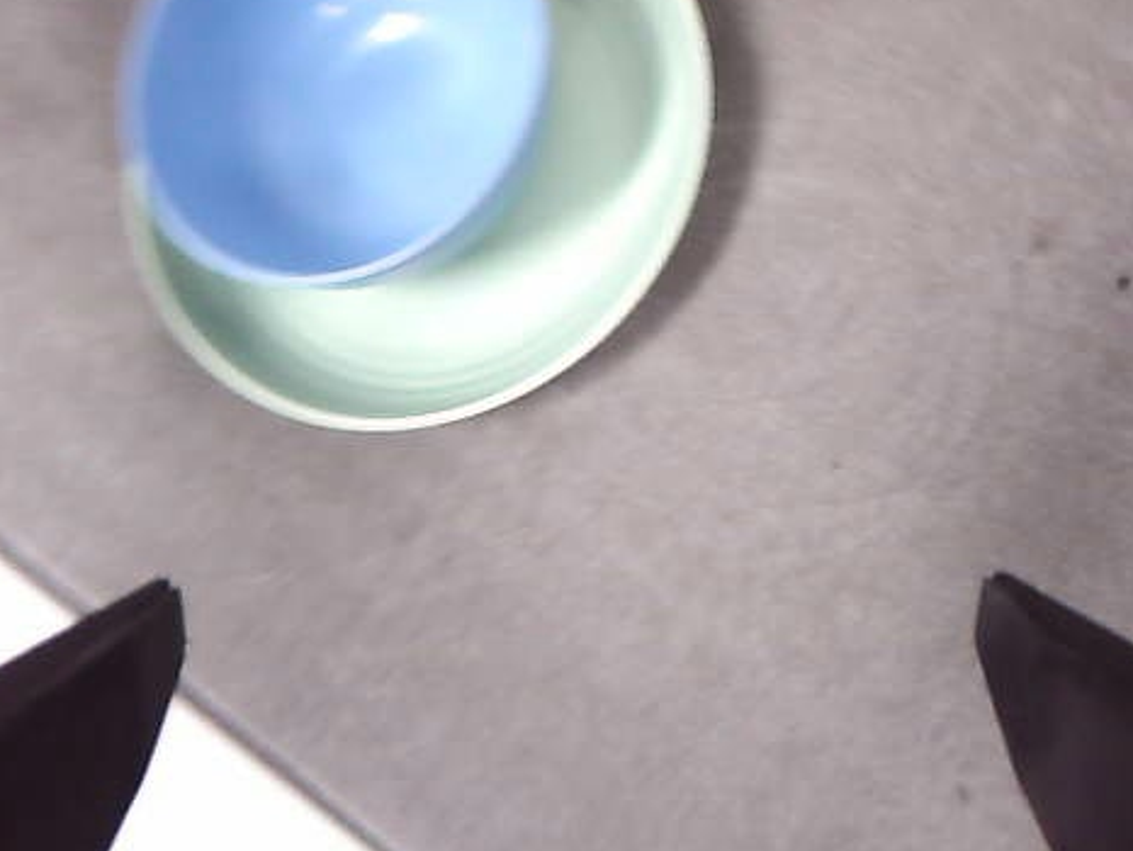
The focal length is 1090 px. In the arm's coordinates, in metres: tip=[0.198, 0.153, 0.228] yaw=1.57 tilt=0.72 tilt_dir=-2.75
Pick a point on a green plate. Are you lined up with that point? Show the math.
Green plate: at (429, 346)
Going straight down, the gripper lands at: (802, 649)
Gap right in the picture ≈ -0.115 m
Gap up in the picture ≈ 0.094 m
Picture right, in the arm's axes = (cos(yaw), sin(yaw)) = (cos(1.57), sin(1.57)) = (0.001, 1.000)
Picture up, in the arm's axes = (-sin(yaw), cos(yaw)) = (-1.000, 0.001)
Move = gap right × picture right + gap up × picture up = -0.115 × (0.001, 1.000) + 0.094 × (-1.000, 0.001) = (-0.094, -0.115) m
Goal = tip + move = (0.198, 0.153) + (-0.094, -0.115) = (0.104, 0.038) m
Distance to move = √((-0.094)² + (-0.115)²) = 0.149 m
Lined up (within 0.02 m)? 0.149 ≥ 0.02, so no
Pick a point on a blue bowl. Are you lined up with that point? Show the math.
Blue bowl: at (331, 91)
Going straight down, the gripper lands at: (802, 649)
Gap right in the picture ≈ -0.151 m
Gap up in the picture ≈ 0.186 m
Picture right, in the arm's axes = (cos(yaw), sin(yaw)) = (cos(1.57), sin(1.57)) = (0.001, 1.000)
Picture up, in the arm's axes = (-sin(yaw), cos(yaw)) = (-1.000, 0.001)
Move = gap right × picture right + gap up × picture up = -0.151 × (0.001, 1.000) + 0.186 × (-1.000, 0.001) = (-0.186, -0.151) m
Goal = tip + move = (0.198, 0.153) + (-0.186, -0.151) = (0.012, 0.002) m
Distance to move = √((-0.186)² + (-0.151)²) = 0.240 m
Lined up (within 0.02 m)? 0.240 ≥ 0.02, so no
